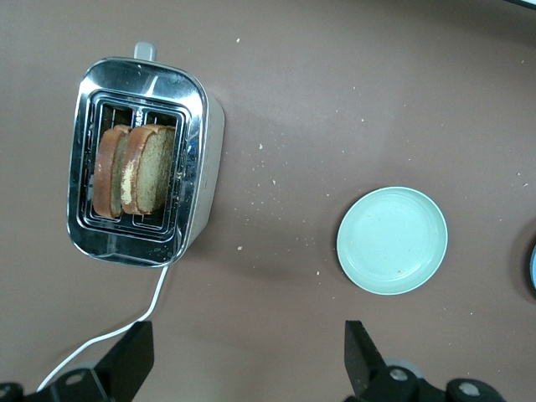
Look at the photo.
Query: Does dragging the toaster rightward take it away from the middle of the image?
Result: no
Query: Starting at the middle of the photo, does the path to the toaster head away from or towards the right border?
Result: away from
